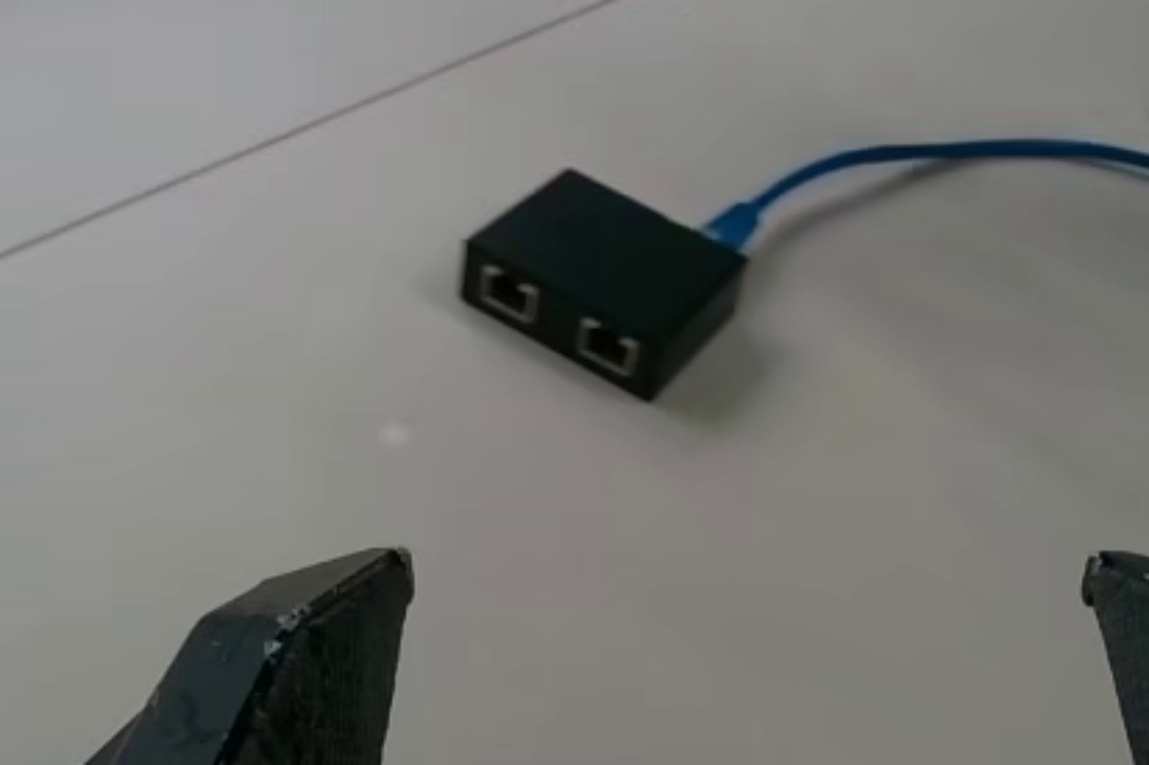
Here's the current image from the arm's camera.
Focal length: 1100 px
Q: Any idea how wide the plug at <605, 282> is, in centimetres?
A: 5.7
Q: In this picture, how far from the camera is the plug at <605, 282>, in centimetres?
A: 24.8
